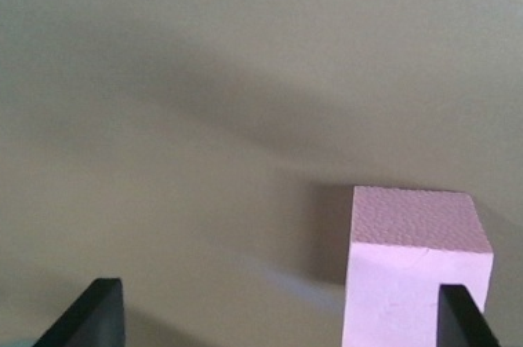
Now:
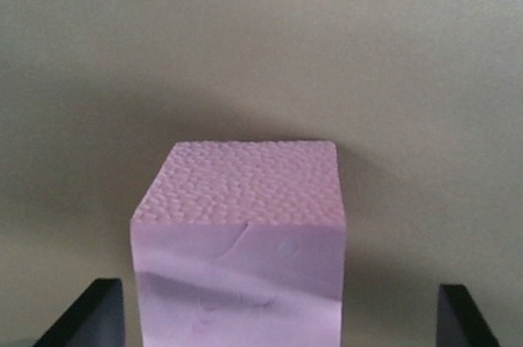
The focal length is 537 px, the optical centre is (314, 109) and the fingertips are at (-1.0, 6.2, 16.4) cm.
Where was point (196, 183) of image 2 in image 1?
[382, 218]
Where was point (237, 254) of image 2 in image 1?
[418, 269]
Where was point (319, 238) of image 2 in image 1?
[475, 263]
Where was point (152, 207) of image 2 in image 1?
[361, 233]
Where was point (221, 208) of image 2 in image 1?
[407, 237]
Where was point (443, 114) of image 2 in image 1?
out of view
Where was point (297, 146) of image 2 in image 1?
[443, 195]
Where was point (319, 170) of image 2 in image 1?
[464, 215]
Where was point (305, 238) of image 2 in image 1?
[465, 262]
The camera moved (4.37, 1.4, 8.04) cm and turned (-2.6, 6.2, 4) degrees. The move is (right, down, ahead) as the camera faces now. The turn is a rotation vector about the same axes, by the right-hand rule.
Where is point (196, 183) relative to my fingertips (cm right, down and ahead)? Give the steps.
Same point in image 1: (382, 218)
Lens distortion: small
Corrected for the turn = (382, 218) rotated by (2.6, -6.2, -4) degrees = (330, 189)
Shift in x = 330 - 196 = 134 px
Pixels from centre = 330 - 314 = 16 px
Depth = (focal length * move right - pixels from centre * move ahead) / shift = (537 * 4.37 - 16 * 8.04) / 134 = (2346.69 - 128.64) / 134 = 2218.05 / 134 = 16.6 cm
Right of the camera = (x - centre x) * depth / focal length = (196 - 314) * 16.6 / 537 = -3.6 cm
Down from the camera = (y - centre y) * depth / focal length = (183 - 109) * 16.6 / 537 = 2.3 cm
From the fingertips = (right, down, depth) - fingertips = (-3.6, 2.3, 16.6) - (-1.0, 6.2, 16.4) = (-2.6, -3.9, 0.2) cm
Between the fingers? no
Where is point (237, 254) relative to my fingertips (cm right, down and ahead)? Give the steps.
Same point in image 1: (418, 269)
Lens distortion: small
Corrected for the turn = (418, 269) rotated by (2.6, -6.2, -4) degrees = (368, 235)
Shift in x = 368 - 237 = 131 px
Pixels from centre = 368 - 314 = 54 px
Depth = (focal length * move right - pixels from centre * move ahead) / shift = (537 * 4.37 - 54 * 8.04) / 131 = (2346.69 - 434.16) / 131 = 1912.53 / 131 = 14.6 cm
Right of the camera = (x - centre x) * depth / focal length = (237 - 314) * 14.6 / 537 = -2.1 cm
Down from the camera = (y - centre y) * depth / focal length = (254 - 109) * 14.6 / 537 = 3.9 cm
From the fingertips = (right, down, depth) - fingertips = (-2.1, 3.9, 14.6) - (-1.0, 6.2, 16.4) = (-1.1, -2.3, -1.8) cm
Between the fingers? no
